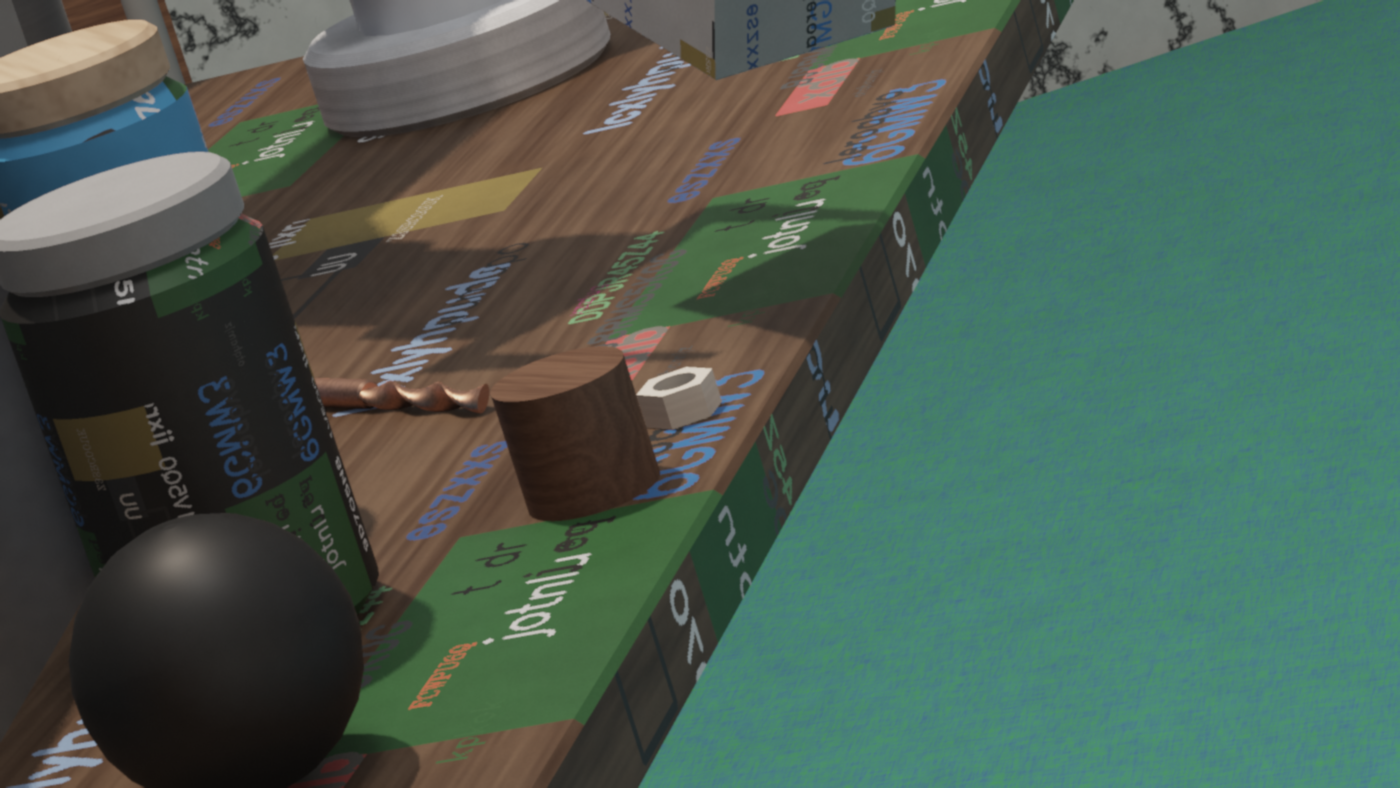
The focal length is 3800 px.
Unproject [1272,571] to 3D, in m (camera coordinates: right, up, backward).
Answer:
(0.456, -0.141, -3.027)

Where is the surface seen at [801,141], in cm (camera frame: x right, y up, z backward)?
(3.5, 8.7, -130.6)

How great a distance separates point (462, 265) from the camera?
127.9 centimetres

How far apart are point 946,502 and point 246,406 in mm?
2483

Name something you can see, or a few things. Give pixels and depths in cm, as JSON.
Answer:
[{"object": "ball", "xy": [216, 656], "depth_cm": 83.3}]

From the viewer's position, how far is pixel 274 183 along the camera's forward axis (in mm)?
1485

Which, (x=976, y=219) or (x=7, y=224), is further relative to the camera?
(x=976, y=219)

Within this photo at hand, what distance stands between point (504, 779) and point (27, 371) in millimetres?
183

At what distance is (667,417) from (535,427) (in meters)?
0.06

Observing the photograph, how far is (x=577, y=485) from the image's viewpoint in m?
0.99

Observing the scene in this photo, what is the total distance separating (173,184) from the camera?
935 mm

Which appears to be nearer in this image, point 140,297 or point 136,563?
point 136,563

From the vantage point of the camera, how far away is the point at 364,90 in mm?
1501

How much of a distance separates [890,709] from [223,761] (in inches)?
85.31

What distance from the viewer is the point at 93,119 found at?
3.306 feet

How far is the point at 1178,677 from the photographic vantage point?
9.462ft

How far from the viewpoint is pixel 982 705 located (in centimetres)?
294.1

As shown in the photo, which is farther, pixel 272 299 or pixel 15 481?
pixel 15 481
